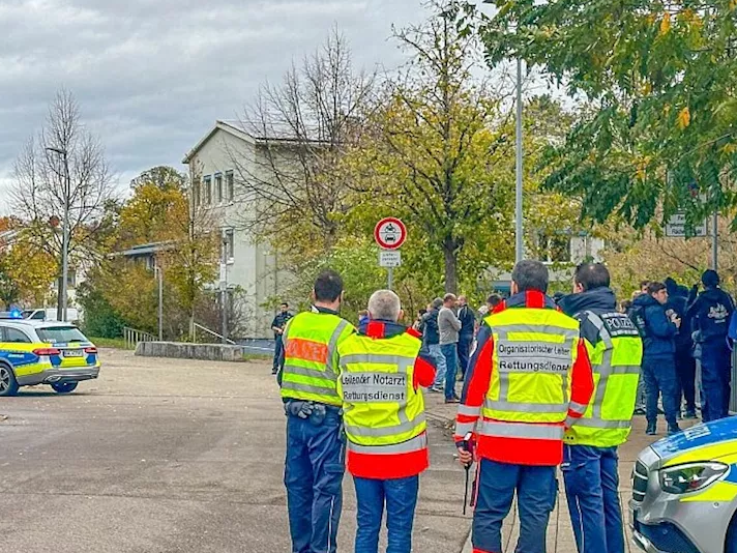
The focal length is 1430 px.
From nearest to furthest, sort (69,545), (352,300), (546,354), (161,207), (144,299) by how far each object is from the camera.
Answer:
1. (546,354)
2. (69,545)
3. (352,300)
4. (144,299)
5. (161,207)

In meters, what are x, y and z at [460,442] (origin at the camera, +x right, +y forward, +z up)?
(0.46, 7.20, -0.84)

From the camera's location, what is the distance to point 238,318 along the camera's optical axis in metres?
50.0

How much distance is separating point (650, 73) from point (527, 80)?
13.8 meters

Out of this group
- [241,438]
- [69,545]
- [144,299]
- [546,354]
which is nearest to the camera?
[546,354]

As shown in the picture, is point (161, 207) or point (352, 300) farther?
point (161, 207)

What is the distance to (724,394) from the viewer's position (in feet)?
52.1

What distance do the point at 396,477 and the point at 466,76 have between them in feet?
77.5

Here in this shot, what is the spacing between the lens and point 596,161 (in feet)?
56.0

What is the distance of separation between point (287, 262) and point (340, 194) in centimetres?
878

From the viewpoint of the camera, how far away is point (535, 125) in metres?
32.3

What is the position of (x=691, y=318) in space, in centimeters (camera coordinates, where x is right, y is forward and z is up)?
(372, 1641, -48)

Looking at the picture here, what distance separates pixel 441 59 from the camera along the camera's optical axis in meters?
30.3

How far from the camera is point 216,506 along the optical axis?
1117 cm

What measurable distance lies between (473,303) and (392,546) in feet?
81.2

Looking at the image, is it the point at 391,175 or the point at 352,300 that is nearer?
the point at 391,175

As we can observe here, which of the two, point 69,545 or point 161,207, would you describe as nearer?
point 69,545

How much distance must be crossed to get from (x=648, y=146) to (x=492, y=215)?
13.6 meters

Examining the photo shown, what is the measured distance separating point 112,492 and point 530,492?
5.58 metres

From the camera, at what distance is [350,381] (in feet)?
25.2

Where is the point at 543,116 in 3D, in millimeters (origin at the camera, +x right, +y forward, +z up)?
(3758, 30585, 3425)

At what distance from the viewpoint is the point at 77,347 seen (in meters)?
27.0

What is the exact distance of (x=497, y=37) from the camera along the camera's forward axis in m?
16.2
